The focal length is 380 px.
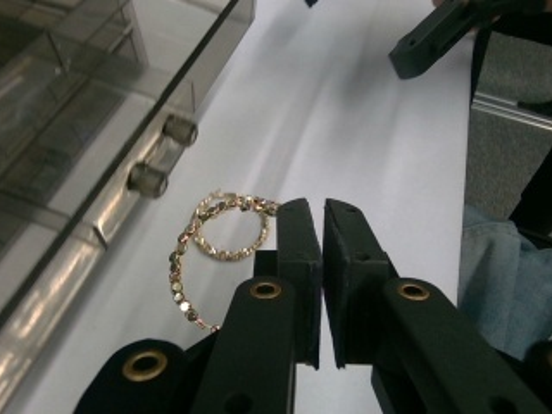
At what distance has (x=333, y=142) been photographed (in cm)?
25.5

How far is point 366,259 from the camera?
79 millimetres

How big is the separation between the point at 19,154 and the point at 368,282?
189 mm

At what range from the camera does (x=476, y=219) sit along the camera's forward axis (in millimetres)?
333

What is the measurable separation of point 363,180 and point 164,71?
16.5 cm

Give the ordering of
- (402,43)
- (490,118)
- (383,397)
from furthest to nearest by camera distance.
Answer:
(490,118) > (402,43) > (383,397)

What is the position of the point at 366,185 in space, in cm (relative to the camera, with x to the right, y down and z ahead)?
(5.8, -1.4, 23.8)

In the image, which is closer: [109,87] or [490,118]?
[109,87]

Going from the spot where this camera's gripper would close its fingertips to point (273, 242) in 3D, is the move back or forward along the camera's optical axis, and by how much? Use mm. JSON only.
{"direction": "forward", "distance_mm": 99}

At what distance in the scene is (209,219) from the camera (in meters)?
0.218

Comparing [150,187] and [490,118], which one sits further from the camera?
[490,118]

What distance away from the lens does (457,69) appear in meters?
0.304

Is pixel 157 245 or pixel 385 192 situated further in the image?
pixel 385 192

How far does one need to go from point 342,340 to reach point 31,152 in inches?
7.50

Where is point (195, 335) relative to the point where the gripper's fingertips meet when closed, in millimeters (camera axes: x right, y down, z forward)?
(-51, 56, 71)

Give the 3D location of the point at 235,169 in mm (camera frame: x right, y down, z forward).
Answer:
(-25, -23, 237)

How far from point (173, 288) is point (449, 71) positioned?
0.886 feet

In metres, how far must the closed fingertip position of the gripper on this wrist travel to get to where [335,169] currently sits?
0.136

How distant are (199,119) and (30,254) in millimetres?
128

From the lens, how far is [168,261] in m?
0.203

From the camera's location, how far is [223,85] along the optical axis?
27.6 cm

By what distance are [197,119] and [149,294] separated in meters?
0.122

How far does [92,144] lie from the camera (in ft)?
0.787

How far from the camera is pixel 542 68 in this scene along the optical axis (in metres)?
1.315

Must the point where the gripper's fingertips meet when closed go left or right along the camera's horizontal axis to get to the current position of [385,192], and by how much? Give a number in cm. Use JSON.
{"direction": "right", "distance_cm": 5.8}

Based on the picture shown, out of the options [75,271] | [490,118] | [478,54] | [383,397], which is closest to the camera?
[383,397]

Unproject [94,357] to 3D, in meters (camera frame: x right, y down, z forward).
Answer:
(-0.085, 0.071, 0.176)
